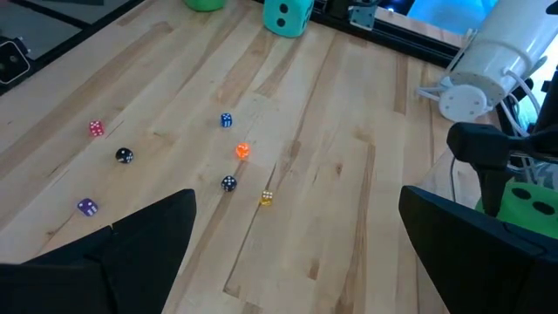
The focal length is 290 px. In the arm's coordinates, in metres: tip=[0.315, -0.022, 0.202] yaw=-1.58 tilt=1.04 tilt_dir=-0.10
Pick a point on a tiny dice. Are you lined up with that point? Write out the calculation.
Tiny dice: pixel (96, 126)
Where the gripper would land if lowered straight down: (254, 310)
Offset right in the image ≈ -0.209 m
Offset up in the image ≈ 0.191 m
Image right, in the arm's axes = (cos(yaw), sin(yaw)) = (cos(-1.58), sin(-1.58)) = (-0.009, -1.000)
Image up, in the arm's axes = (-sin(yaw), cos(yaw)) = (1.000, -0.009)
Move = offset right * image right + offset up * image up = -0.209 * (-0.009, -1.000) + 0.191 * (1.000, -0.009) = (0.193, 0.207) m
New position = tip + move = (0.315, -0.022) + (0.193, 0.207) = (0.508, 0.185) m
Distance to move = sqrt(0.193^2 + 0.207^2) = 0.283 m
Lined up (within 0.02 m)? 0.283 >= 0.02, so no
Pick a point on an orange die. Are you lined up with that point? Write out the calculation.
Orange die: pixel (242, 147)
Where the gripper would land if lowered straight down: (254, 310)
Offset right in the image ≈ -0.027 m
Offset up in the image ≈ 0.185 m
Image right, in the arm's axes = (cos(yaw), sin(yaw)) = (cos(-1.58), sin(-1.58)) = (-0.009, -1.000)
Image up, in the arm's axes = (-sin(yaw), cos(yaw)) = (1.000, -0.009)
Move = offset right * image right + offset up * image up = -0.027 * (-0.009, -1.000) + 0.185 * (1.000, -0.009) = (0.185, 0.025) m
New position = tip + move = (0.315, -0.022) + (0.185, 0.025) = (0.500, 0.003) m
Distance to move = sqrt(0.185^2 + 0.025^2) = 0.187 m
Lined up (within 0.02 m)? 0.187 >= 0.02, so no
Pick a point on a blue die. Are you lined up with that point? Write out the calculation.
Blue die: pixel (225, 117)
Where the gripper would land if lowered straight down: (254, 310)
Offset right in the image ≈ -0.055 m
Offset up in the image ≈ 0.234 m
Image right, in the arm's axes = (cos(yaw), sin(yaw)) = (cos(-1.58), sin(-1.58)) = (-0.009, -1.000)
Image up, in the arm's axes = (-sin(yaw), cos(yaw)) = (1.000, -0.009)
Move = offset right * image right + offset up * image up = -0.055 * (-0.009, -1.000) + 0.234 * (1.000, -0.009) = (0.234, 0.053) m
New position = tip + move = (0.315, -0.022) + (0.234, 0.053) = (0.549, 0.031) m
Distance to move = sqrt(0.234^2 + 0.053^2) = 0.240 m
Lined up (within 0.02 m)? 0.240 >= 0.02, so no
